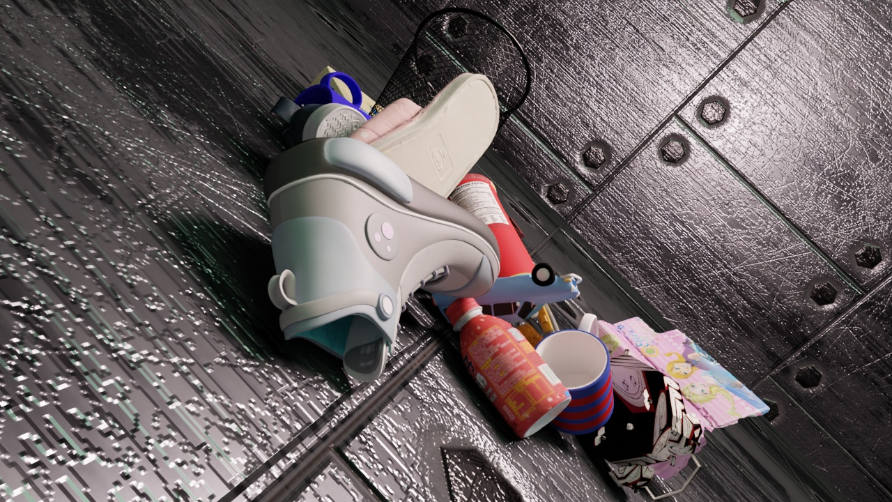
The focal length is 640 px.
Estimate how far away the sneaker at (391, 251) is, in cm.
49.7
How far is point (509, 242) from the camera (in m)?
0.814
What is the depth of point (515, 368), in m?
0.562
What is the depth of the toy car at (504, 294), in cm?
65.3
